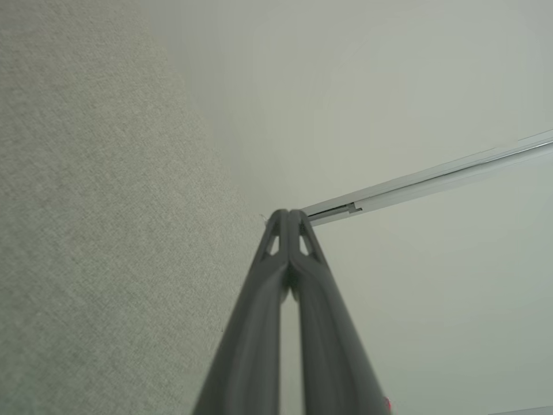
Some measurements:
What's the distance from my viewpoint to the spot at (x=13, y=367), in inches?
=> about 5.2 in
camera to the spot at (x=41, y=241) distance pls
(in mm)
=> about 157 mm
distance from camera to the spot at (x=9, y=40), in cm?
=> about 17.2 cm
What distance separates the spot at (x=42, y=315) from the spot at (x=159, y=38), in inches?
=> about 12.9 in
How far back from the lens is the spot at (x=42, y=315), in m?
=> about 0.147 m
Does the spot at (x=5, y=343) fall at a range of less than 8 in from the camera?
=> yes
